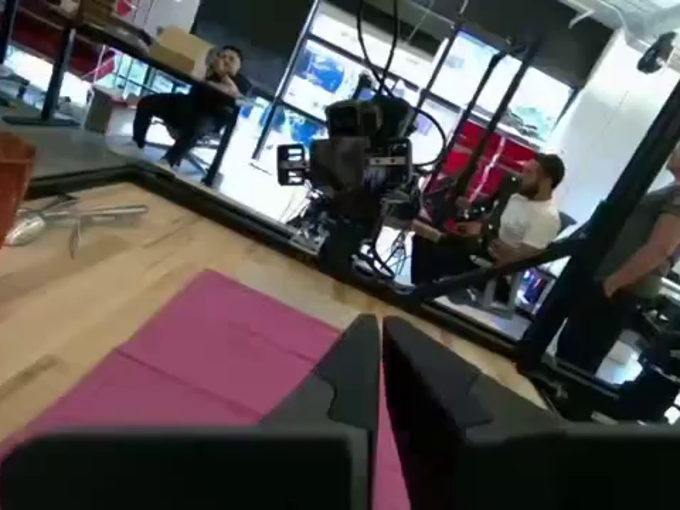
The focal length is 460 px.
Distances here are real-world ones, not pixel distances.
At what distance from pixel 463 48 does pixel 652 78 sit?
56.69 inches

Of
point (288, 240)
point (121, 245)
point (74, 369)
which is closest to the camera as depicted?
point (74, 369)

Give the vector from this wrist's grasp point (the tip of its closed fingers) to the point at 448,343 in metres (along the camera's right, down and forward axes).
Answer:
(0.168, 0.127, 0.647)

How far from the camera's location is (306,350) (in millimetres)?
521

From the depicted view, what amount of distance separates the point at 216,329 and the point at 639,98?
3975 mm

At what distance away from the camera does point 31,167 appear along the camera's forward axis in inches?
14.16

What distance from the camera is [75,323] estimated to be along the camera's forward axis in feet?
1.234

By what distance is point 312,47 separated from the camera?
14.094 feet

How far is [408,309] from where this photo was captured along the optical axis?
829mm

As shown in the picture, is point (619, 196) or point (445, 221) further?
point (445, 221)

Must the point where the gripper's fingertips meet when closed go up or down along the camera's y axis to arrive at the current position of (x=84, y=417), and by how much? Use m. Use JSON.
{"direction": "down", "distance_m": 0.086}

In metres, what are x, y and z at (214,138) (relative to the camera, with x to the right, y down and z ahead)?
(-1.039, -0.968, 3.817)

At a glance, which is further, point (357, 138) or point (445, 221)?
point (445, 221)

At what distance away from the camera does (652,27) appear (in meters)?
3.381

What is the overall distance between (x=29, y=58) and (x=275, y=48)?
2583 mm

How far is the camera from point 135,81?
4.636 metres

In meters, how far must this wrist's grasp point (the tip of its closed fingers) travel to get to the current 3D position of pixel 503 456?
0.063

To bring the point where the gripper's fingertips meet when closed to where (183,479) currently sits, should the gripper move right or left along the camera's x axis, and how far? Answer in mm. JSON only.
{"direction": "left", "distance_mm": 23}

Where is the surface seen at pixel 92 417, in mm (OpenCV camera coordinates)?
(-164, 108, 302)

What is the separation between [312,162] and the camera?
614mm

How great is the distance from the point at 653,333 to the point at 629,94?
11.316 ft

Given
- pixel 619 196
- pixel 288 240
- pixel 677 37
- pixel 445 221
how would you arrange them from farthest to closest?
pixel 677 37 → pixel 445 221 → pixel 288 240 → pixel 619 196

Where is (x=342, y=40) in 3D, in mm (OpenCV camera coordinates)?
(20, -2002, 4284)

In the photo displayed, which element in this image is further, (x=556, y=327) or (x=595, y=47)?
(x=595, y=47)

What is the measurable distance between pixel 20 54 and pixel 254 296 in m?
5.551

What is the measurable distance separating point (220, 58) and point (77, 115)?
2027mm

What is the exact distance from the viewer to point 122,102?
4.432 meters
